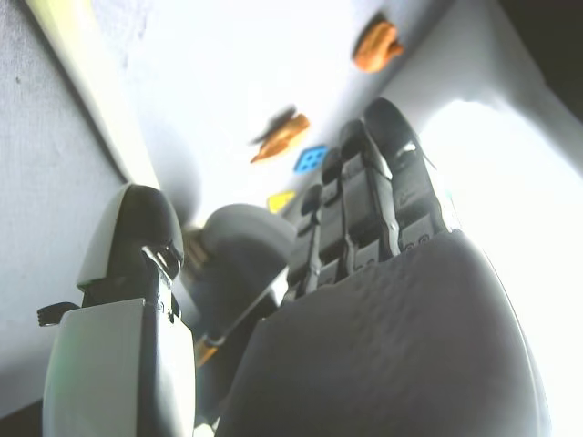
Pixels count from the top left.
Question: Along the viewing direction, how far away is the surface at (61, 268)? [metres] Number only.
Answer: 0.302

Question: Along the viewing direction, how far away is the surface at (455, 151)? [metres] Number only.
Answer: 0.368

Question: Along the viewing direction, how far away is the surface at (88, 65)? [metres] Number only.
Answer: 0.156

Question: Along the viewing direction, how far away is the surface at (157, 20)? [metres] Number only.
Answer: 0.167

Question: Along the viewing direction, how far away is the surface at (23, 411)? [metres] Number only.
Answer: 0.558

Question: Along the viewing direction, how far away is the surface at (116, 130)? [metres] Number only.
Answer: 0.204

